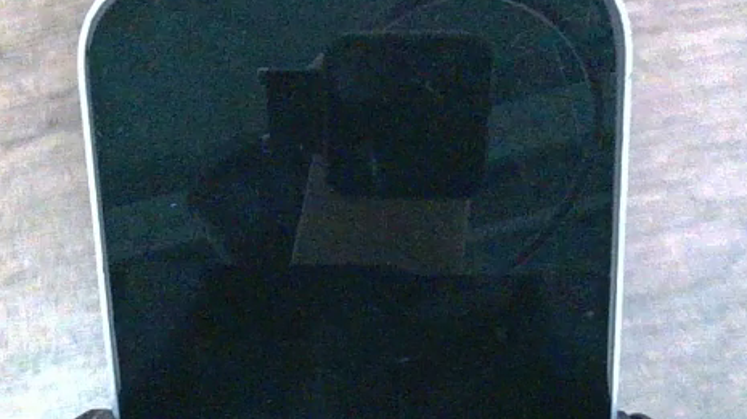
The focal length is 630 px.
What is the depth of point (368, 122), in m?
0.079
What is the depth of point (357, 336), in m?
0.085
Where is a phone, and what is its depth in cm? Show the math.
Position in the image: (357, 158)
Edge pixels: (103, 283), (618, 280)
Apparent size = sqrt((618 - 103)^2 + (283 - 280)^2) = 515 px
Real size ≈ 6.9 cm
Depth = focal length * real size / apparent size = 630 * 6.9 / 515 = 8.4 cm
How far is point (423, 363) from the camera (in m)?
0.086
